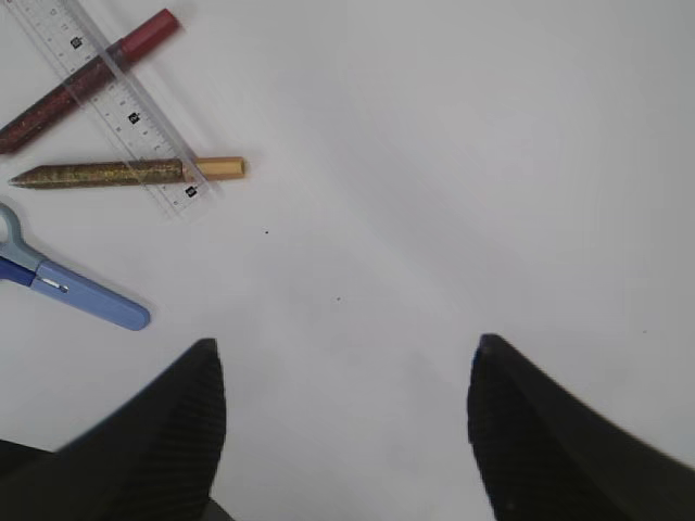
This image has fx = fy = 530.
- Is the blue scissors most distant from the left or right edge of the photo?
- right
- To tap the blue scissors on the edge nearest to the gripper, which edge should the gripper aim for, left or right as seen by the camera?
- right
